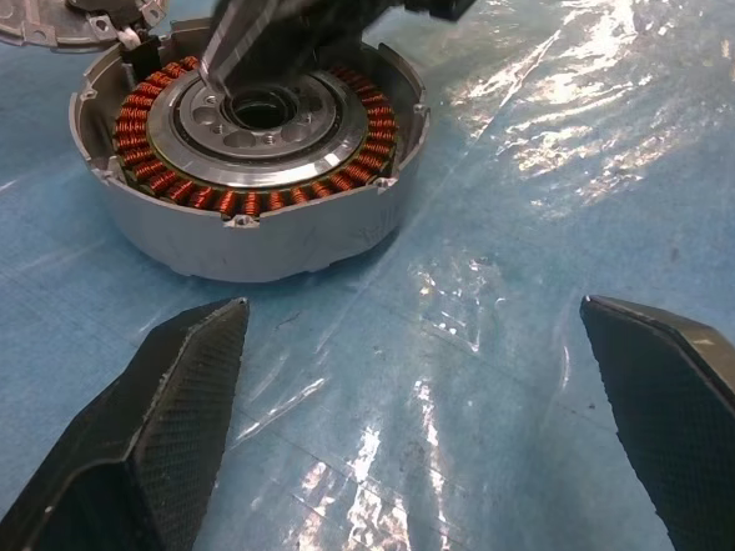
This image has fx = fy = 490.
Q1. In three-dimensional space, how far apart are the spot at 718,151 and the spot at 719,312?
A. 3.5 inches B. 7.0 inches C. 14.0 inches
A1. A. 3.5 inches

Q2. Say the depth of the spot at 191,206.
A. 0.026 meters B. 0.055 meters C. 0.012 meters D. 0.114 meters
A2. D. 0.114 meters

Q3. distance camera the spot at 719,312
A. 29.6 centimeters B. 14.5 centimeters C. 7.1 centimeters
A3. B. 14.5 centimeters

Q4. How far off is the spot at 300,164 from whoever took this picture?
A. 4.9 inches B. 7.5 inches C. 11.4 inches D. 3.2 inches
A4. A. 4.9 inches

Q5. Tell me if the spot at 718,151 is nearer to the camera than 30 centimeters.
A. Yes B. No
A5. A. Yes

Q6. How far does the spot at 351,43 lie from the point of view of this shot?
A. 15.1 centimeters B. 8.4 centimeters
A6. A. 15.1 centimeters

